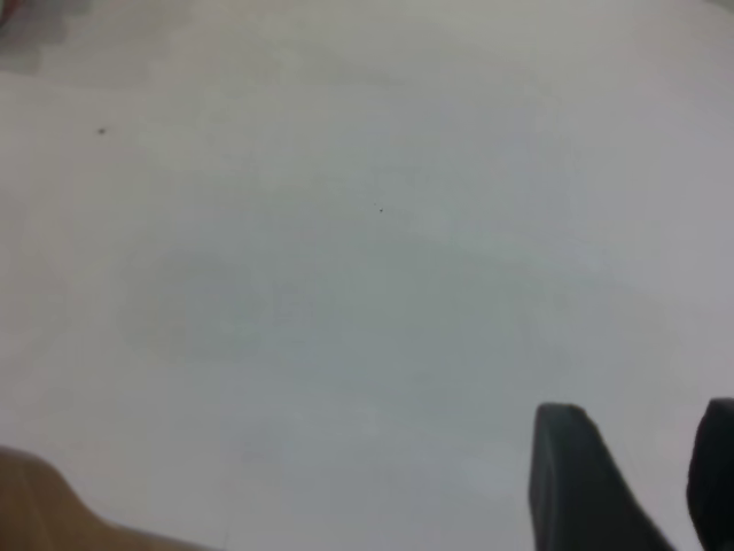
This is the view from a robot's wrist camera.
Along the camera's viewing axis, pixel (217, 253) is 20 inches out.
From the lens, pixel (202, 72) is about 23 inches away.
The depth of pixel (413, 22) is 26 inches.
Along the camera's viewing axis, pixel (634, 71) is 25 inches out.
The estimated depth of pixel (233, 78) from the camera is 23 inches.
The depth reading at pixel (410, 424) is 18 inches.
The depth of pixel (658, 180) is 23 inches.
